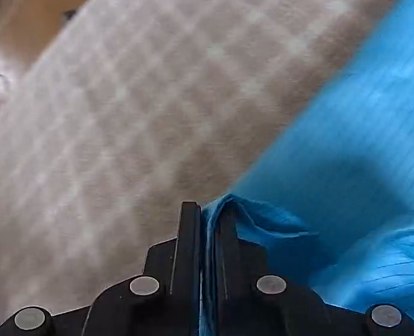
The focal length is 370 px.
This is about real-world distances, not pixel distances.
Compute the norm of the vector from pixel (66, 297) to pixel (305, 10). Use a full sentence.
The straight-line distance between pixel (66, 297) and pixel (305, 10) is 0.30 meters.
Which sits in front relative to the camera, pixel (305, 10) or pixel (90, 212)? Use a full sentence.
Comparing pixel (305, 10) and pixel (90, 212), the smaller distance from the camera belongs to pixel (305, 10).
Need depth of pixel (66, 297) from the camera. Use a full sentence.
In camera coordinates, pixel (66, 297) has a depth of 0.29 meters.
